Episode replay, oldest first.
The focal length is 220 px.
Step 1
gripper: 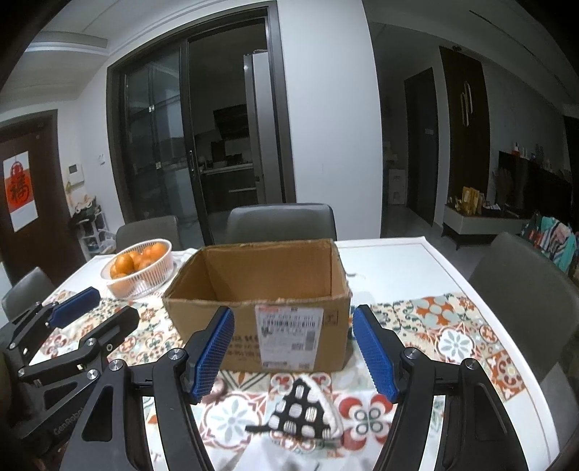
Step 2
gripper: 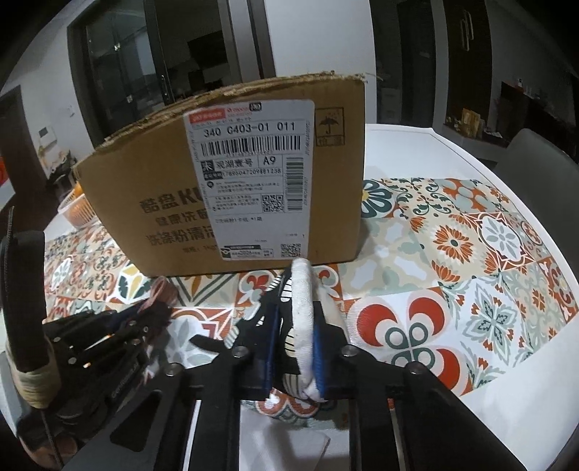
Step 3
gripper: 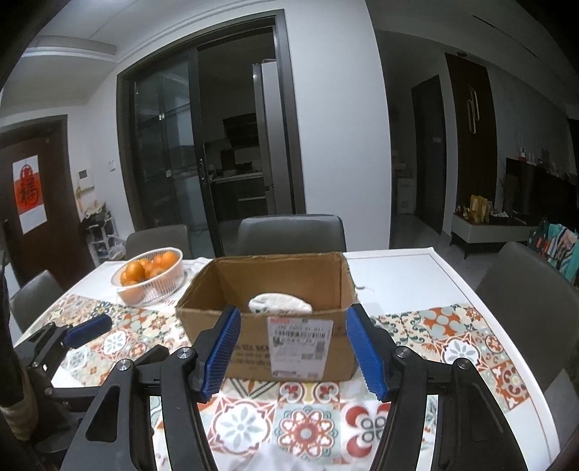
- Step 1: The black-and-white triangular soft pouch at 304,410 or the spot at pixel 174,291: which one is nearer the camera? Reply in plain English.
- Of the two, the black-and-white triangular soft pouch at 304,410 and the spot at pixel 174,291, the one nearest the camera is the black-and-white triangular soft pouch at 304,410.
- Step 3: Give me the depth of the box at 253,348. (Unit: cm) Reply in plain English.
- The box at 253,348 has a depth from the camera of 26.3cm.
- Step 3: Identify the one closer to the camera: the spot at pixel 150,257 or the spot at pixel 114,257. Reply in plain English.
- When the spot at pixel 150,257 and the spot at pixel 114,257 are compared by distance to the camera, the closer is the spot at pixel 150,257.
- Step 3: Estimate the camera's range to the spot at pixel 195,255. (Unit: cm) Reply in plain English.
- Measured from the camera, the spot at pixel 195,255 is 184.5cm away.
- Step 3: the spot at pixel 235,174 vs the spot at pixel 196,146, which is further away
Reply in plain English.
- Of the spot at pixel 235,174 and the spot at pixel 196,146, the one sitting further away is the spot at pixel 235,174.
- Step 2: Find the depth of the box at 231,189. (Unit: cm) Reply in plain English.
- The box at 231,189 sits 13.7cm from the camera.
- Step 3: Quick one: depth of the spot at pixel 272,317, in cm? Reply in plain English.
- The range from the camera to the spot at pixel 272,317 is 23.6cm.
